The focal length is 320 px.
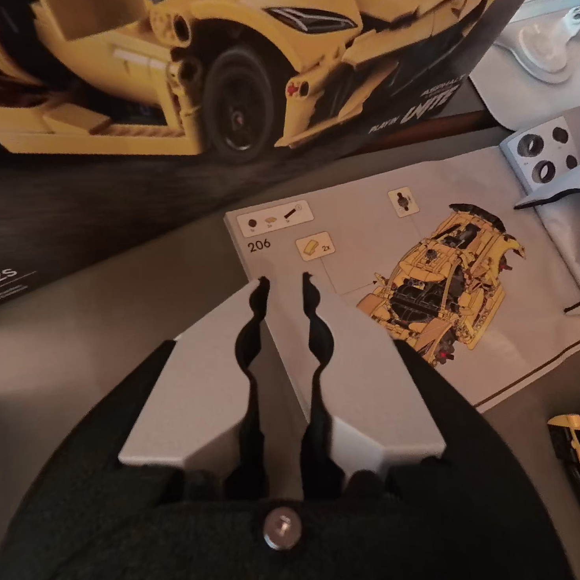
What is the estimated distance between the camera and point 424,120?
29.6cm

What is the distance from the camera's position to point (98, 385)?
0.562ft

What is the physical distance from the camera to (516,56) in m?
0.348

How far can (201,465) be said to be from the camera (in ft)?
0.203

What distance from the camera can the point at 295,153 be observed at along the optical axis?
21.0 centimetres

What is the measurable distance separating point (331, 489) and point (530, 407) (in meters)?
0.168

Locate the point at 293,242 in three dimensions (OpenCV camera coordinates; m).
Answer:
(0.002, -0.032, 0.221)

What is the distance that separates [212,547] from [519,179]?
36.0cm

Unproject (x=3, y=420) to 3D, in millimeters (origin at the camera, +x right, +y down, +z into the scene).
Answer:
(-145, 67, 156)

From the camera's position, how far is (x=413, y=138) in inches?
11.30

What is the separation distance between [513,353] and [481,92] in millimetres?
255

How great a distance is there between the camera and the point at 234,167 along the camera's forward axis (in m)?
0.185

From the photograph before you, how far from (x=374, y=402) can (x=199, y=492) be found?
0.042 meters

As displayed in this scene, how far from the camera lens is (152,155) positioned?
0.143 metres

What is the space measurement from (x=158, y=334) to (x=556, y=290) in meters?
0.311

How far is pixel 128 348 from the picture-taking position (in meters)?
0.180

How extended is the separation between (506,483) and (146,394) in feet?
0.257

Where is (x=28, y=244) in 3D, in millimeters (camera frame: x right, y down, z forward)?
(-117, -20, 143)
